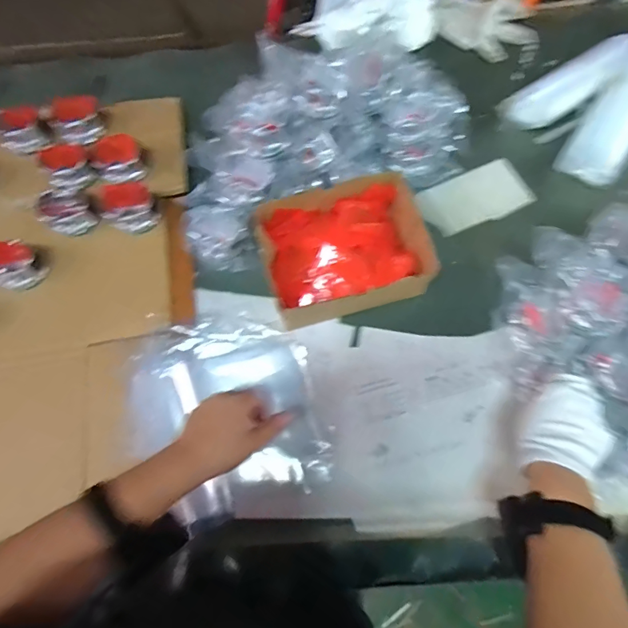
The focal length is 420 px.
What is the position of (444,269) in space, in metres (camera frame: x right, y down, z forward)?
(0.185, -0.063, 0.591)

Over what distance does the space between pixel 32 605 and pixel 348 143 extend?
59.0cm

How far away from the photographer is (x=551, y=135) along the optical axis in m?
0.637

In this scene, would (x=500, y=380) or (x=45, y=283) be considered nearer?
(x=500, y=380)

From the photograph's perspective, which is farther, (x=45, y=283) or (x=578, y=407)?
(x=45, y=283)

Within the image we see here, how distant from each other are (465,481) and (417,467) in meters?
0.057

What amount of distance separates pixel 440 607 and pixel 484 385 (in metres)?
0.939

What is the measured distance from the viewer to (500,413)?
52.1 centimetres

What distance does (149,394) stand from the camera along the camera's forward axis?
1.763 ft

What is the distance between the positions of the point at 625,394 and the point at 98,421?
0.640m

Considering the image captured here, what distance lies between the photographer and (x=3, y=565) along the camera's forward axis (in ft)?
1.010

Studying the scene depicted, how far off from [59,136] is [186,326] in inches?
14.38

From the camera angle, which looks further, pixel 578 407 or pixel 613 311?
pixel 613 311

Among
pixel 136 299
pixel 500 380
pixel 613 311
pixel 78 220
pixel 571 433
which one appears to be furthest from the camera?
pixel 136 299

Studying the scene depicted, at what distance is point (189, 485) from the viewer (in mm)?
399

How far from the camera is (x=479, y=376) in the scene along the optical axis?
0.540 m

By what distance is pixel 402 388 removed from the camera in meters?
0.548

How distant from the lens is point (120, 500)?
364 millimetres

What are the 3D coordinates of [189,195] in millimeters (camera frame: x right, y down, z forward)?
(-181, -172, 605)

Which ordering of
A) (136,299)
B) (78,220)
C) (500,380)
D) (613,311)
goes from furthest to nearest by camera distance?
(136,299) > (78,220) > (500,380) > (613,311)

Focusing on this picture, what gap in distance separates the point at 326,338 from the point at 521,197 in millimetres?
373

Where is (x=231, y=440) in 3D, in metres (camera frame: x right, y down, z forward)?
(-0.084, 0.129, 0.427)

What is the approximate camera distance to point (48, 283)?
60.1cm
